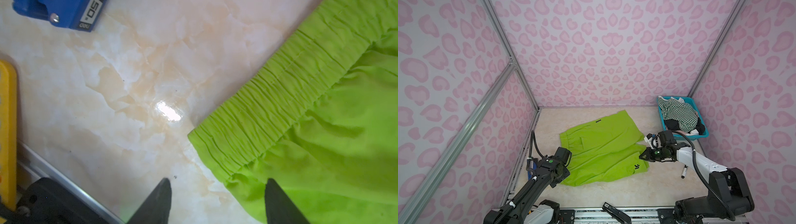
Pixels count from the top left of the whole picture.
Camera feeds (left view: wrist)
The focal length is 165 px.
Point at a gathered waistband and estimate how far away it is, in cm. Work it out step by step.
Location: (280, 105)
Edge pixels: (299, 27), (345, 73)
Apparent size = √((345 - 299)² + (73 - 27)²) = 65 px
Actual size ≈ 4.8 cm
Depth = focal length × actual size / apparent size = 165 × 4.8 / 65 = 12.2 cm
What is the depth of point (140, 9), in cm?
13.3
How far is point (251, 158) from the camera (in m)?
0.138
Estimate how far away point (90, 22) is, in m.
0.127
